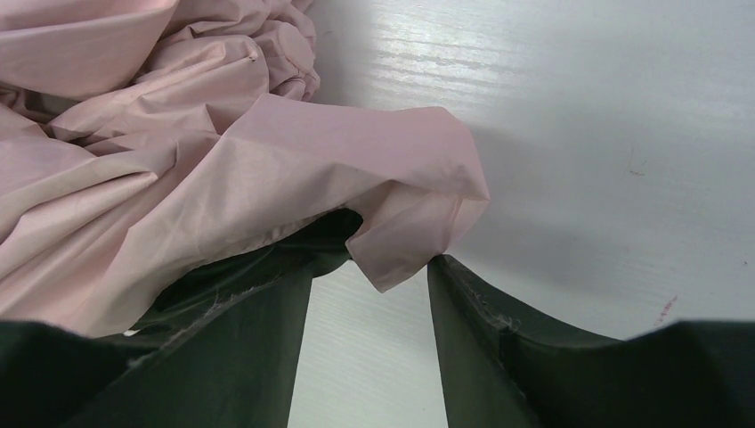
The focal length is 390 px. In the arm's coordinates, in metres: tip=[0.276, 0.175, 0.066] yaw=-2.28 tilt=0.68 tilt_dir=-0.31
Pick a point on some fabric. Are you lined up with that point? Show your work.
Fabric: at (171, 167)
Where the gripper would land if it went straight down: (402, 221)
Offset right in the picture ≈ -0.040 m
Offset up in the picture ≈ 0.041 m
Picture right, in the arm's axes = (cos(yaw), sin(yaw)) = (cos(-2.28), sin(-2.28)) = (-0.651, -0.759)
Picture up, in the arm's axes = (-sin(yaw), cos(yaw)) = (0.759, -0.651)
Move = offset right * picture right + offset up * picture up = -0.040 * (-0.651, -0.759) + 0.041 * (0.759, -0.651) = (0.057, 0.004) m
Goal = tip + move = (0.276, 0.175) + (0.057, 0.004) = (0.333, 0.179) m
Length of the move = sqrt(0.057^2 + 0.004^2) = 0.057 m
Lined up (within 0.02 m)? 0.057 >= 0.02, so no
